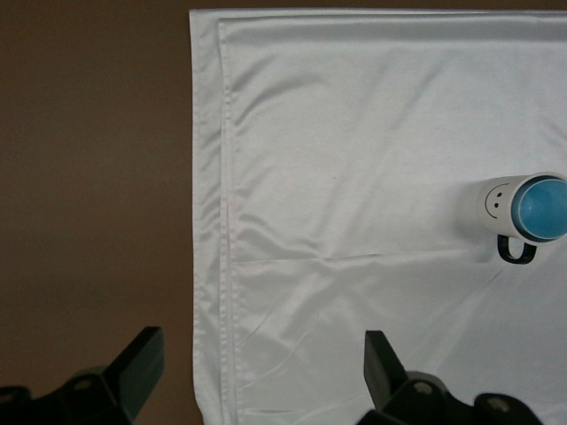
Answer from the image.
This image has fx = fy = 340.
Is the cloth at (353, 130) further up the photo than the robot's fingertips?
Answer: yes
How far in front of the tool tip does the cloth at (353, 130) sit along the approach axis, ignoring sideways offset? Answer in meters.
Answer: 0.363 meters
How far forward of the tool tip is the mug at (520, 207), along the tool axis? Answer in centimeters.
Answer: 27.6 centimeters
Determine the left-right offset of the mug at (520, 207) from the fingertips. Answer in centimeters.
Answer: 30.8 centimeters right
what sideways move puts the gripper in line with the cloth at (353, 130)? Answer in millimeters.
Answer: 109 millimeters right
